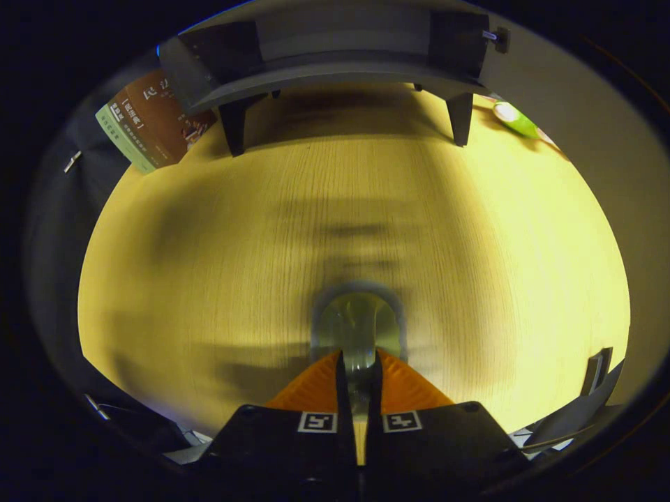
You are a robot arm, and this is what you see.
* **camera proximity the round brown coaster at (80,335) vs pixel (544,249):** can't see any round brown coaster
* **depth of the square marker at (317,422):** 61 mm
